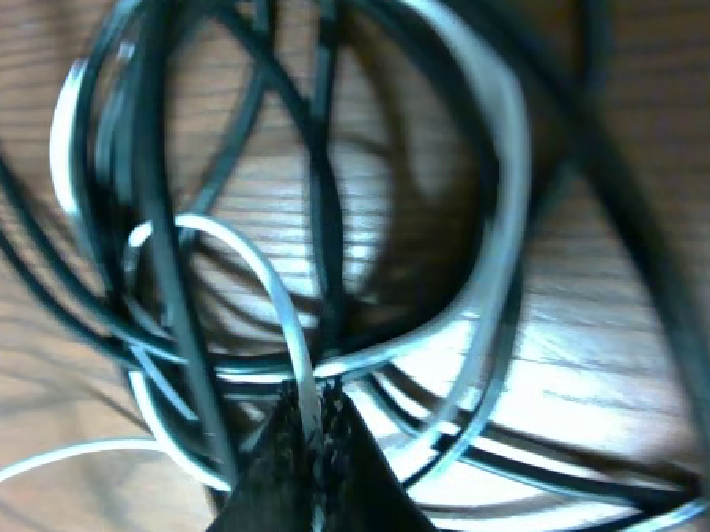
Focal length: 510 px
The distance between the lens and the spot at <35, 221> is 138 mm.
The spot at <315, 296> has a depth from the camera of 124 mm.
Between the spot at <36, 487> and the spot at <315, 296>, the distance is 149 mm.
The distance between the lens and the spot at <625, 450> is 118 mm.
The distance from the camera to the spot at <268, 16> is 105 mm.
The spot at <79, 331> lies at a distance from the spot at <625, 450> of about 143 mm.
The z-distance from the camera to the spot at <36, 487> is 184 mm.
